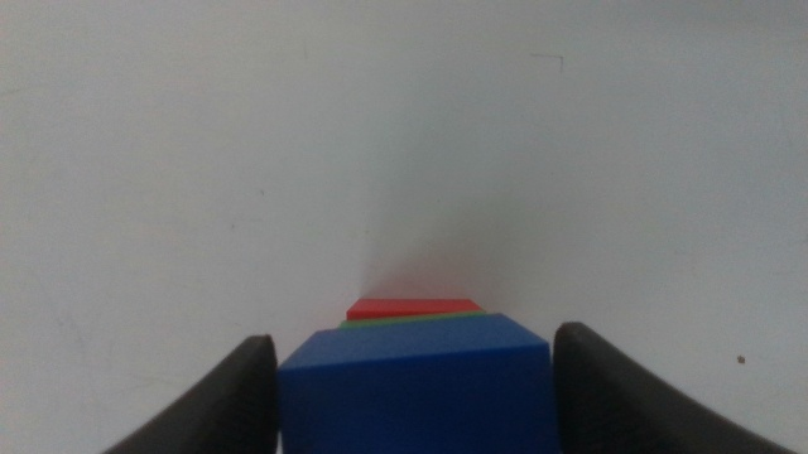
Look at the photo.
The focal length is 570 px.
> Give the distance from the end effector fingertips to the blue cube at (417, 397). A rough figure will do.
roughly 0.01m
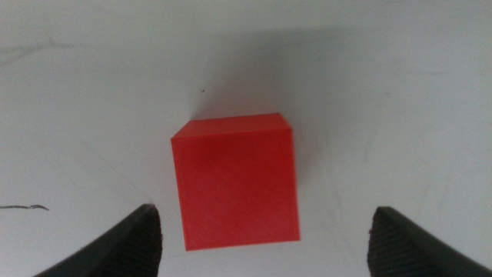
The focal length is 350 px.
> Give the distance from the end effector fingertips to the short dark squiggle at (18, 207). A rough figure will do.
roughly 0.14m
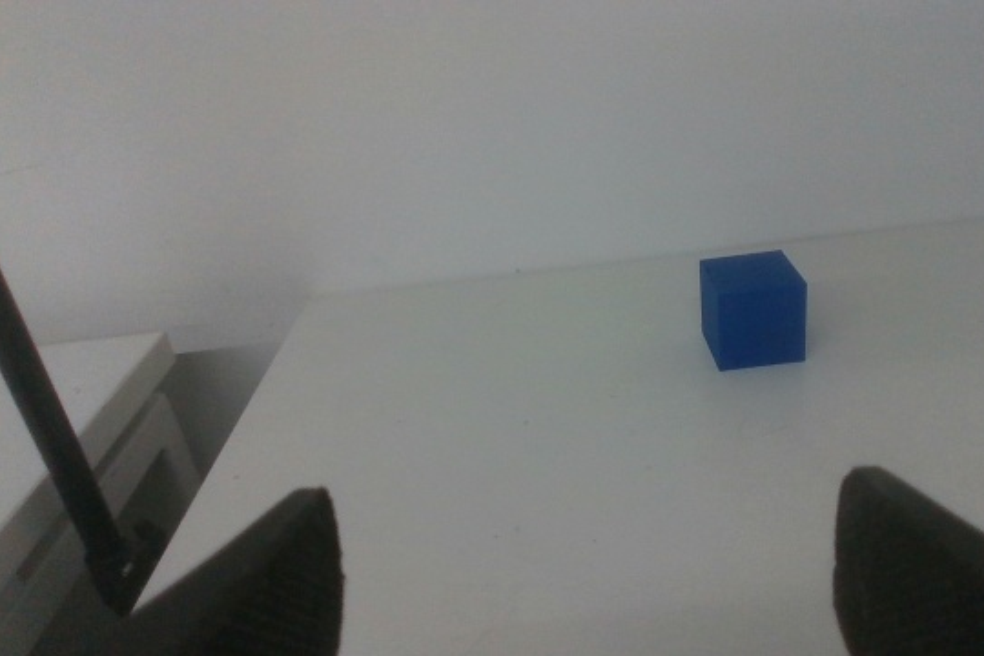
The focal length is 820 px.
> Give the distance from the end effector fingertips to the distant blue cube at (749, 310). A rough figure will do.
roughly 0.36m
